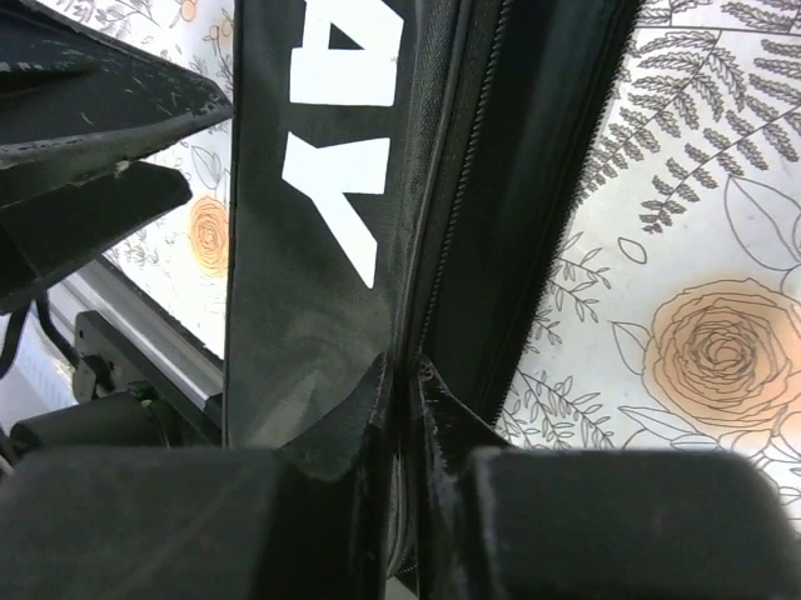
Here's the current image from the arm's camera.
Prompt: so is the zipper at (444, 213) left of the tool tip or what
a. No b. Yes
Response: a.

